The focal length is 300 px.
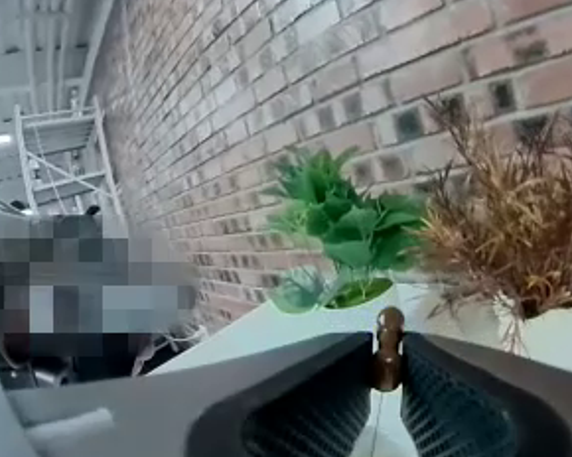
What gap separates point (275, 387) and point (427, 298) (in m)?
0.45

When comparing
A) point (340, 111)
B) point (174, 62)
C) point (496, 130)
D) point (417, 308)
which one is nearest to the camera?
point (496, 130)

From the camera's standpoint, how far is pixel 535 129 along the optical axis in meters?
0.27

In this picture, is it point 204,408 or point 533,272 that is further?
point 533,272

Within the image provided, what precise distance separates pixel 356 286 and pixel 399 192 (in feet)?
0.70

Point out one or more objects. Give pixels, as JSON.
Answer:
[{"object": "brown-tipped spoon", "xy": [385, 347]}]

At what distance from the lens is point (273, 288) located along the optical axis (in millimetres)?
903

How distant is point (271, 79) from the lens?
0.63 meters

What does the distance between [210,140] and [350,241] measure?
0.71 metres

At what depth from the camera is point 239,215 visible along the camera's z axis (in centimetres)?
90.9

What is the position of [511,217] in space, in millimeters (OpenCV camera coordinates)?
(158, -4, 169)

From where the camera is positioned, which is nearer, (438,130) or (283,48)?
(438,130)

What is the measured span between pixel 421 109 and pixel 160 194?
131.1 cm

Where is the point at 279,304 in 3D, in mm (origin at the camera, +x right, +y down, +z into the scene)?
(-11, 94, 381)

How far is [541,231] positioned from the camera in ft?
0.51

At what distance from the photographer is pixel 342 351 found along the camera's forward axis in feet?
0.31

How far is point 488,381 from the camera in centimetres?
6.0

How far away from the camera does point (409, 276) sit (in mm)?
518
